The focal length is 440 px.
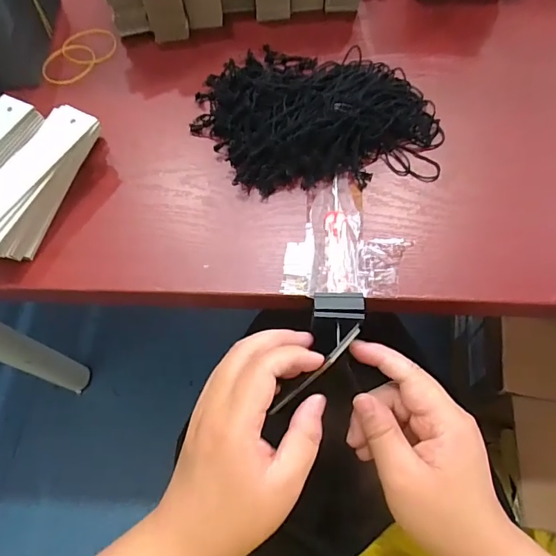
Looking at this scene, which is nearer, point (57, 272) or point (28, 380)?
point (57, 272)

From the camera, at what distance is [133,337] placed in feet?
3.565

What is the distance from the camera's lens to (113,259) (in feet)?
1.048

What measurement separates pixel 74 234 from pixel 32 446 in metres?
0.910

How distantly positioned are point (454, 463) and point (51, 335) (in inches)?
43.95

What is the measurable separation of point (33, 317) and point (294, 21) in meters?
0.985

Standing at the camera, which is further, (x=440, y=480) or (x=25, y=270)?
(x=25, y=270)

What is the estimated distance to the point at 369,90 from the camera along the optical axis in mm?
340

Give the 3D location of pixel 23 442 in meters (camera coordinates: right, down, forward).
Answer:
(-0.585, 0.380, 1.019)

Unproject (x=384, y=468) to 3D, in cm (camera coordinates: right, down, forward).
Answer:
(6.2, 11.1, 25.8)

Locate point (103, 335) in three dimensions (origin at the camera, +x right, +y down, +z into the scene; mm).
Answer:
(-430, 142, 1091)

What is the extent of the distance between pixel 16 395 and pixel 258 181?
1.003 m

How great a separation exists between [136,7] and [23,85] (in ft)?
0.405

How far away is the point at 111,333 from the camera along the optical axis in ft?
3.581

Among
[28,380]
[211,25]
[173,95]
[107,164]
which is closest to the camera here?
[107,164]

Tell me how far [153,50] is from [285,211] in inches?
9.10

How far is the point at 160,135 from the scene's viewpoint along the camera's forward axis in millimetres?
371

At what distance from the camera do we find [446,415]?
251mm

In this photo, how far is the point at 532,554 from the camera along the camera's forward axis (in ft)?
0.813

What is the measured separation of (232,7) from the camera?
17.23 inches

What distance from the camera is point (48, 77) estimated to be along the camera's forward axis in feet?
1.345

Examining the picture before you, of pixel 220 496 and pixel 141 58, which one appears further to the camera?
pixel 141 58

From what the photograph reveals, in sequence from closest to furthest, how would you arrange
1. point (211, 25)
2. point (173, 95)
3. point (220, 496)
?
point (220, 496)
point (173, 95)
point (211, 25)
